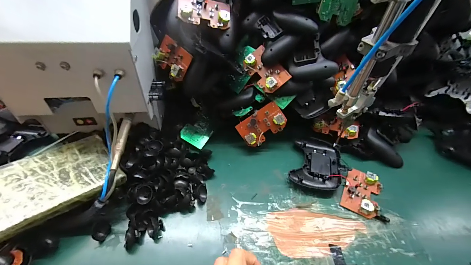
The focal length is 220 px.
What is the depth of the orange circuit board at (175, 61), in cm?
40.2
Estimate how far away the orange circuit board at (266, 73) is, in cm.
42.6
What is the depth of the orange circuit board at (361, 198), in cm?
38.6
